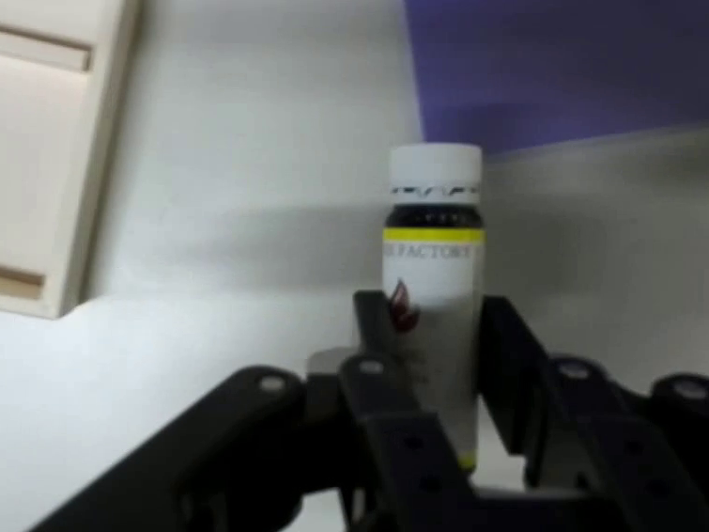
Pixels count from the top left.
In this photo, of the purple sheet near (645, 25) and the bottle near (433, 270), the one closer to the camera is the bottle.
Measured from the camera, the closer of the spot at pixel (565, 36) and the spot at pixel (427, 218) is the spot at pixel (427, 218).
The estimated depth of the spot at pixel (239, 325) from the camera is 26.6 centimeters.
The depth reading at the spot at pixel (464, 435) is 16.8 centimeters.
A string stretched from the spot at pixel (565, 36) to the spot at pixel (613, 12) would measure 2.0 centimeters.
